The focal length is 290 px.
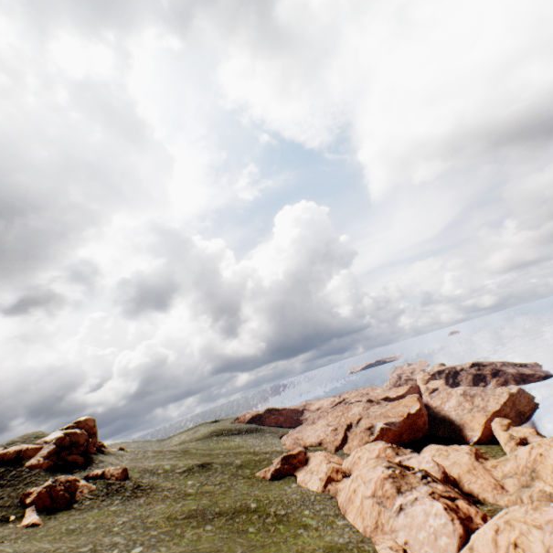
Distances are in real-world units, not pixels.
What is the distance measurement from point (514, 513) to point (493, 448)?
49487 mm

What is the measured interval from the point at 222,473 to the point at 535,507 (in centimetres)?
4585

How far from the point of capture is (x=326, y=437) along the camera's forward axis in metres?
74.1

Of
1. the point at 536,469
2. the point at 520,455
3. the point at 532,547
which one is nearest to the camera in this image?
the point at 532,547

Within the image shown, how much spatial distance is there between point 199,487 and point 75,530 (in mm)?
17737

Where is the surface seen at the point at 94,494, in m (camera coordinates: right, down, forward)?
(-25.51, 30.77, 40.59)

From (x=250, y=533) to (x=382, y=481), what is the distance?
1589 centimetres

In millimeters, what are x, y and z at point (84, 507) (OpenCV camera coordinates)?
(-25166, 30441, 37936)

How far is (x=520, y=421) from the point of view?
71719 millimetres

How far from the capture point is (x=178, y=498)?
41.6 meters

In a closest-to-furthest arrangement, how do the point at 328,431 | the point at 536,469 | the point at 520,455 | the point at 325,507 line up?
the point at 325,507
the point at 536,469
the point at 520,455
the point at 328,431

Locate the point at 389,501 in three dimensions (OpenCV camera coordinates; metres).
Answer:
(12.34, 24.77, 32.26)

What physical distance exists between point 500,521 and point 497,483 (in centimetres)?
2447

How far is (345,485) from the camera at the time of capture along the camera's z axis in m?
41.7

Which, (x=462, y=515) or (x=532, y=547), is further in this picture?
(x=462, y=515)

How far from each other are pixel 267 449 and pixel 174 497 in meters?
32.6

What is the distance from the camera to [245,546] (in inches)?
1148

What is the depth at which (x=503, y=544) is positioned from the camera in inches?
886

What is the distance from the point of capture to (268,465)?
192 feet

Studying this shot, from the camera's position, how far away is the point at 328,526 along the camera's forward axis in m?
33.5

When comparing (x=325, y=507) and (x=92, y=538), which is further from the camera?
(x=325, y=507)

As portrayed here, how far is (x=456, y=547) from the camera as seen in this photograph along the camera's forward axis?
25480 mm

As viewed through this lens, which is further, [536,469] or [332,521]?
[536,469]
